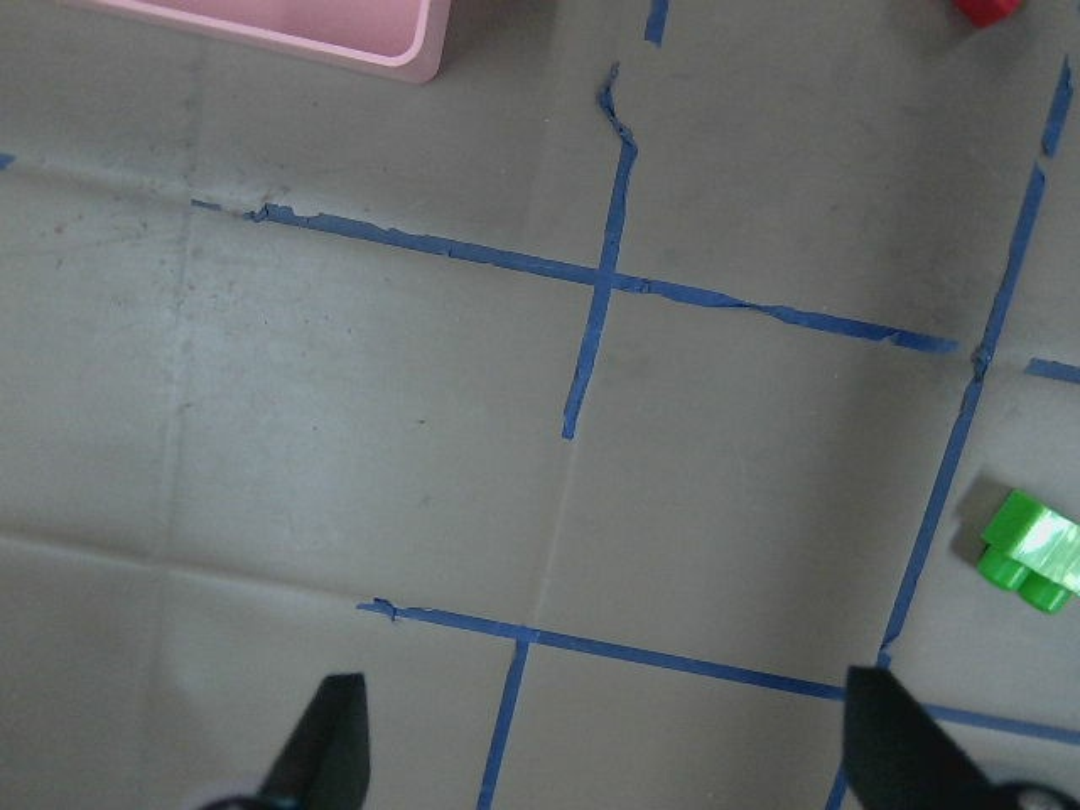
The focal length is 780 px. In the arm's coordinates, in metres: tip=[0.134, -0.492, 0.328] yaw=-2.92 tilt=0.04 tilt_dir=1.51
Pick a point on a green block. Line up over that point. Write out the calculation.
Green block: pixel (1033, 544)
Going straight down, the gripper lands at: (569, 416)
Error right in the image: about 0.278 m
Error up in the image: about -0.081 m
Image right, in the arm's axes = (cos(yaw), sin(yaw)) = (cos(-2.92), sin(-2.92)) = (-0.976, -0.220)
Image up, in the arm's axes = (-sin(yaw), cos(yaw)) = (0.220, -0.976)
Move = error right * image right + error up * image up = 0.278 * (-0.976, -0.220) + (-0.081) * (0.220, -0.976) = (-0.289, 0.018) m
New position = tip + move = (0.134, -0.492) + (-0.289, 0.018) = (-0.155, -0.474) m
Distance to move = sqrt((-0.289)^2 + 0.018^2) = 0.290 m
Lined up before the move (within 0.02 m)? 0.290 >= 0.02, so no
